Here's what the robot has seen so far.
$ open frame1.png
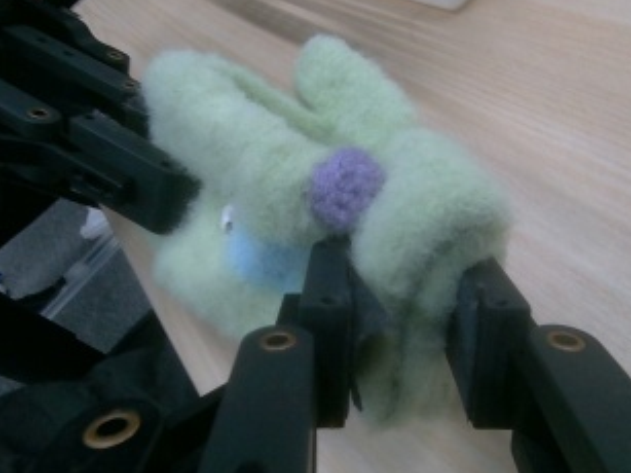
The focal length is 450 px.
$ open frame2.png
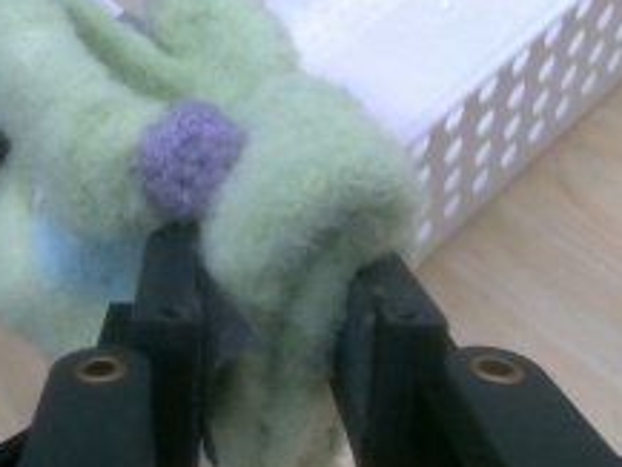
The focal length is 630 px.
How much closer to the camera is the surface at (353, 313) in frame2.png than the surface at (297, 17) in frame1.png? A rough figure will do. 153 mm.
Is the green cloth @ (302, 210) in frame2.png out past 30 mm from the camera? Yes.
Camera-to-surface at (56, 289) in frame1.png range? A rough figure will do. 1279 mm.
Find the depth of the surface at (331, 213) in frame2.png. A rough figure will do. 86 mm.
